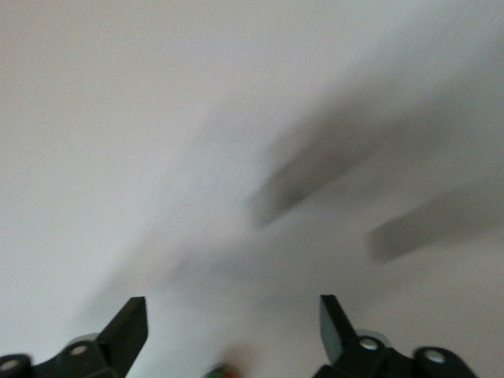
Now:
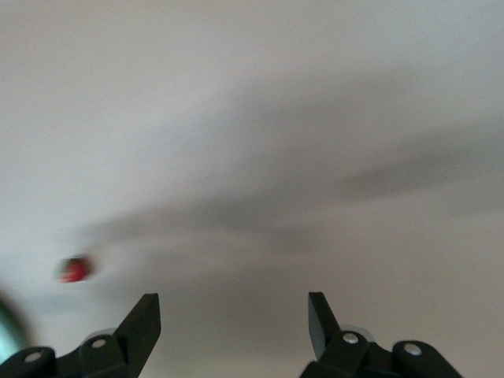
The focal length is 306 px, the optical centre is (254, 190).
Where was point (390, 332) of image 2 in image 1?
out of view
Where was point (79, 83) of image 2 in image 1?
[80, 30]
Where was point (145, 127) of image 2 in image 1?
[197, 38]
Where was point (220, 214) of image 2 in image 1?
[387, 130]
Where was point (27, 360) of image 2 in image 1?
on the gripper
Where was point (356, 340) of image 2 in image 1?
on the gripper
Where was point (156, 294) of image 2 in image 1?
on the gripper
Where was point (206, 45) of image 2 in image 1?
out of view
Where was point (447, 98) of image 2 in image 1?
out of view
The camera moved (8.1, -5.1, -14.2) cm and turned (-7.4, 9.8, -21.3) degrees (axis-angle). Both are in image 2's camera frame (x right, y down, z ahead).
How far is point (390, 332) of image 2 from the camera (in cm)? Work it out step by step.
Match in image 1: out of view, so can't triangulate
Estimated depth: about 28.2 cm
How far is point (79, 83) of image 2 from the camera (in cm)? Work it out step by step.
Match in image 1: (80, 30)
Lens distortion: small
Corrected for the turn = (80, 30) rotated by (7.4, -9.8, 21.3) degrees = (79, -123)
Shift in y = -123 - 83 = -206 px
Pixels from centre = -123 - 190 = -313 px
Depth = (focal length * move down - pixels from centre * move ahead) / shift = (306 * (-5.1) - (-313) * (-14.2)) / (-206) = (-1560.6 - 4444.6) / (-206) = -6005.2 / (-206) = 29.2 cm
